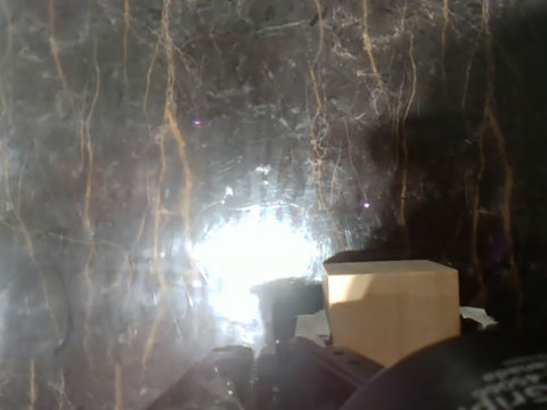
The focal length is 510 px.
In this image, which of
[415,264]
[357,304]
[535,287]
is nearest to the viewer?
[357,304]

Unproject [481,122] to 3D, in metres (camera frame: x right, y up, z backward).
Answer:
(0.095, 0.038, -0.232)

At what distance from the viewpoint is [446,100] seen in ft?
0.77

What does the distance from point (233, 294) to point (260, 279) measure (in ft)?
0.05

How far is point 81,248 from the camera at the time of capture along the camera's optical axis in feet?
0.81

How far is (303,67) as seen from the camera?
0.24 metres

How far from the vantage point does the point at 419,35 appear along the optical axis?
0.23 metres

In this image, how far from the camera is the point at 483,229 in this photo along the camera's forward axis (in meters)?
0.23

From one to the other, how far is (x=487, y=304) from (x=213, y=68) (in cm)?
16.6

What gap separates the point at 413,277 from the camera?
0.587ft

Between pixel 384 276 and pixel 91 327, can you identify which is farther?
pixel 91 327

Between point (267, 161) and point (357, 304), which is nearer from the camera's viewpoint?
point (357, 304)

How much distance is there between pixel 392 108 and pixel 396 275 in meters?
0.09

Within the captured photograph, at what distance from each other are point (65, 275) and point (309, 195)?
0.394 feet

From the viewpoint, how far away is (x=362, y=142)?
0.777 ft

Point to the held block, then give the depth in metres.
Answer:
(391,305), 0.178 metres

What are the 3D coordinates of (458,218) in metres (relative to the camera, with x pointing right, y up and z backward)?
(0.085, -0.006, -0.233)

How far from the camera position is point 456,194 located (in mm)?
233
